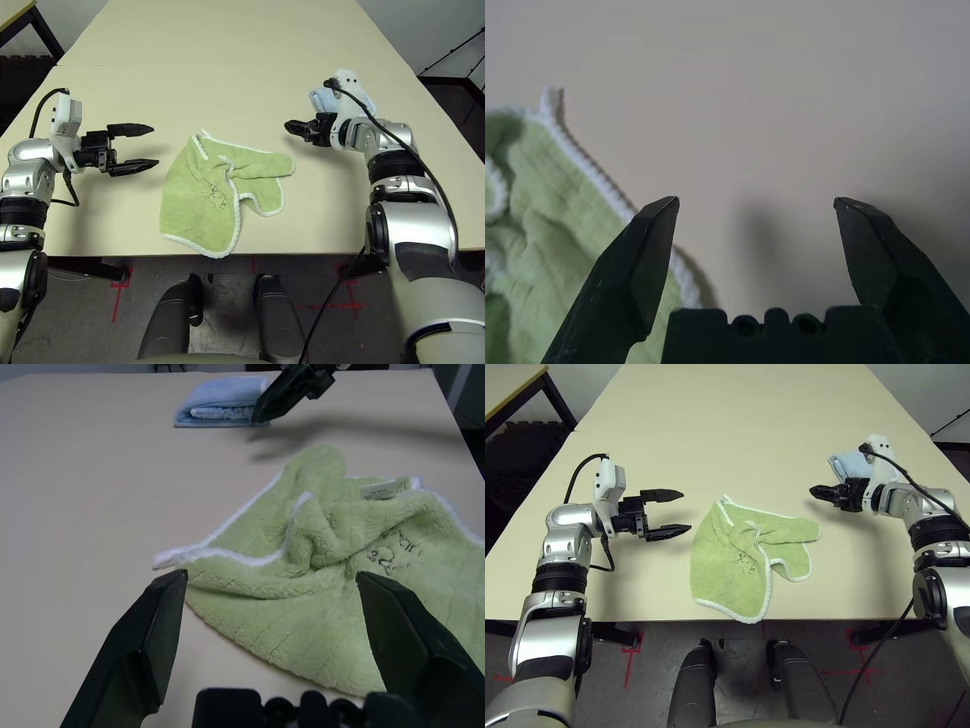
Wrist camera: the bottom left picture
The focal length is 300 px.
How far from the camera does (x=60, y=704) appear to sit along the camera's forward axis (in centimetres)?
18.9

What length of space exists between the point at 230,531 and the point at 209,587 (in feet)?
0.25

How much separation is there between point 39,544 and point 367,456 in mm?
408

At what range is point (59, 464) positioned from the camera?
454 millimetres

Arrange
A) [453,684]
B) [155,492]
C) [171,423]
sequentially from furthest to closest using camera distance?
[171,423]
[155,492]
[453,684]

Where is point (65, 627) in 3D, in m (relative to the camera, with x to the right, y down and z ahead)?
(-0.138, 0.059, 0.233)

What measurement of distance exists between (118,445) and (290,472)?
0.991ft

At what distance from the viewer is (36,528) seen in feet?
1.10

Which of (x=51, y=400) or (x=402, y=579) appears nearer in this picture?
(x=402, y=579)

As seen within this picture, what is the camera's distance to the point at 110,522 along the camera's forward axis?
1.088ft

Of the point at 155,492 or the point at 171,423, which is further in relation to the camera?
the point at 171,423

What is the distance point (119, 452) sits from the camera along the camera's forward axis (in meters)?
0.47

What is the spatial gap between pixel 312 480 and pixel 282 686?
0.703 ft

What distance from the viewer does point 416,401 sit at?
536 mm

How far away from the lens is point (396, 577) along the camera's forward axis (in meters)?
0.23

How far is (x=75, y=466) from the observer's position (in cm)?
44.3

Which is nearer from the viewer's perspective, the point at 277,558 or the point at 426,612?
the point at 426,612

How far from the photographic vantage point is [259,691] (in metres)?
0.19

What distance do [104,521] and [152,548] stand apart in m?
0.09

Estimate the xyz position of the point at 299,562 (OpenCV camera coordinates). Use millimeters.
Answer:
(44, 10, 238)

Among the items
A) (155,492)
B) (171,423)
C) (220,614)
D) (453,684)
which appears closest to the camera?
(453,684)

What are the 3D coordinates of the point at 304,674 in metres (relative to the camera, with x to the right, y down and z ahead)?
(0.038, 0.076, 0.186)

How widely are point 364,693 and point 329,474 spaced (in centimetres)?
22.6
